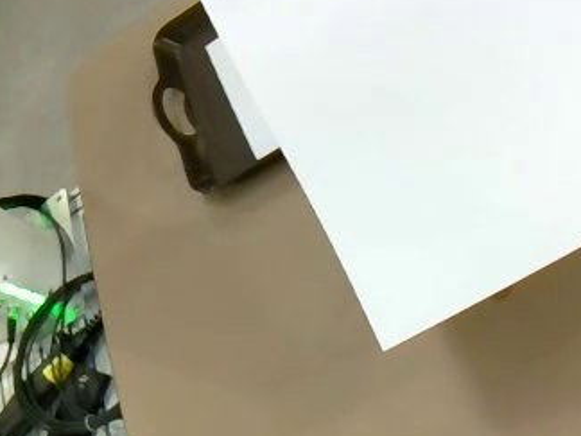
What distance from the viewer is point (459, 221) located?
276 millimetres

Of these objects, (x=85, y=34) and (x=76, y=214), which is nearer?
(x=76, y=214)

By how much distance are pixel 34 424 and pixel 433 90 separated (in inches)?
27.61

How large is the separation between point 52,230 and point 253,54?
27.30 inches

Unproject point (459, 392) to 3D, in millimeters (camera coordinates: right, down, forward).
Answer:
(125, 126, 452)

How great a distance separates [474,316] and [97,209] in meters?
0.446

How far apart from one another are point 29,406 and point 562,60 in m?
0.760

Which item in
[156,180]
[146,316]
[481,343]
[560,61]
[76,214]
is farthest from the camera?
[76,214]

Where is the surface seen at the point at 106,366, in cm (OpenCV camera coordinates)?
(-23.9, 18.8, 79.9)

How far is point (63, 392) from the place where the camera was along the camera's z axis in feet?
2.583

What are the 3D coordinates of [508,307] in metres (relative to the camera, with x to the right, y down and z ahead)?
(0.164, 0.065, 0.465)

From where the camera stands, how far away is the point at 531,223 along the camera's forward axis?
26.6 centimetres

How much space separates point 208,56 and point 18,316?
1.477ft

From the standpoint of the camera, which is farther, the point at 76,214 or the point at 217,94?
the point at 76,214

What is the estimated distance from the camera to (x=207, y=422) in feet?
1.756

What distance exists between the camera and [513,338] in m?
0.453

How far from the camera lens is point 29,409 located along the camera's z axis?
2.556 ft

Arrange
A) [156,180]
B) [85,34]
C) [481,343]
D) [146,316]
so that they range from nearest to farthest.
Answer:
[481,343] < [146,316] < [156,180] < [85,34]

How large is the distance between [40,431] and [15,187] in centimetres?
176.9

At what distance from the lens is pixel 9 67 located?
111.44 inches

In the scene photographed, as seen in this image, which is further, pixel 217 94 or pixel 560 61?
pixel 217 94

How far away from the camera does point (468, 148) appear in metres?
0.280

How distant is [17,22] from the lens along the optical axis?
302.2 centimetres
